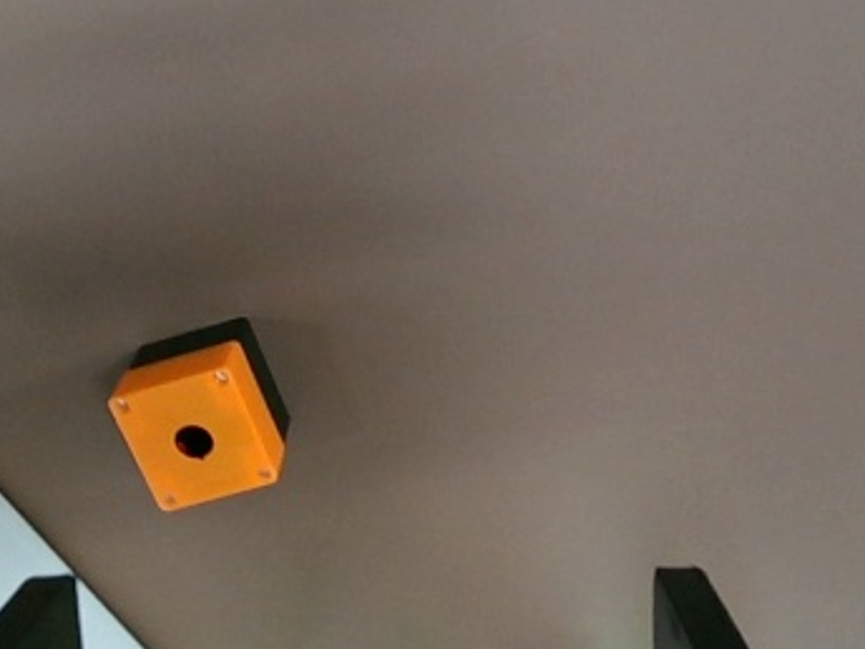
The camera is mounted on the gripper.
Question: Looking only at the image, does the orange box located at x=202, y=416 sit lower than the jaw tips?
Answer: no

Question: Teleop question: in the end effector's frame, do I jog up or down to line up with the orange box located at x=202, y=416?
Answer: down

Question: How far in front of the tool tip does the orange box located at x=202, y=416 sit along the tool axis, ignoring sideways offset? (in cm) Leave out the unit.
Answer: 36.4

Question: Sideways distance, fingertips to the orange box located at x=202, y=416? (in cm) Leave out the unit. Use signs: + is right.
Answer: -11.2

